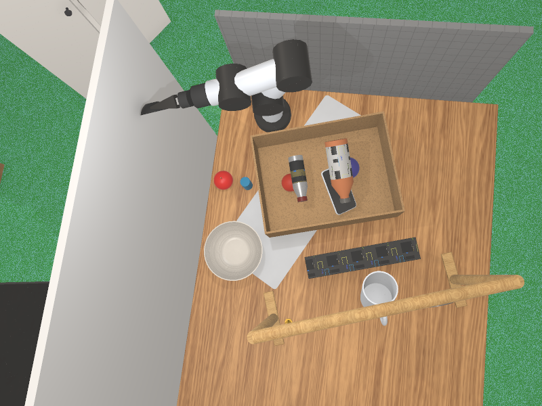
Q1. Which of the two, the cylinder @ [246, 183] or the mug @ [379, 290], is further from the camera?
A1. Seen from the camera, of the cylinder @ [246, 183] and the mug @ [379, 290] the further one is the cylinder.

Q2. Tell me the distance from the viewpoint to the bottle @ [340, 168].
A2. The bottle @ [340, 168] sits 1.24 meters from the camera.

Q3. Please compute the straight-line distance between point [348, 136] and the cylinder @ [246, 183].
A3. Measured in 3D, the distance from point [348, 136] to the cylinder @ [246, 183] is 0.36 meters.

Q4. At what distance from the camera does the box @ [362, 258] appear?
A4. The estimated depth of the box @ [362, 258] from the camera is 1.14 meters.

